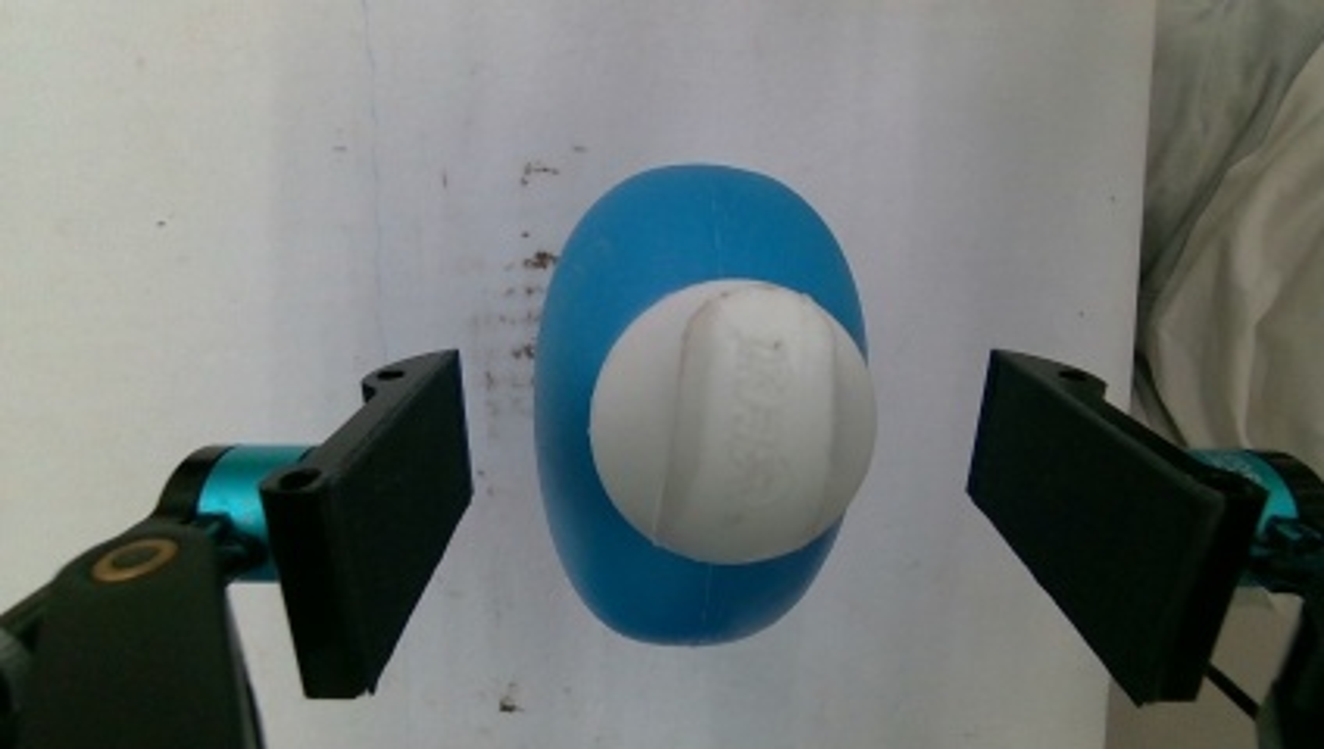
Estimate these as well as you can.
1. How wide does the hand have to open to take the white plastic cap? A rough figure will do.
3 cm.
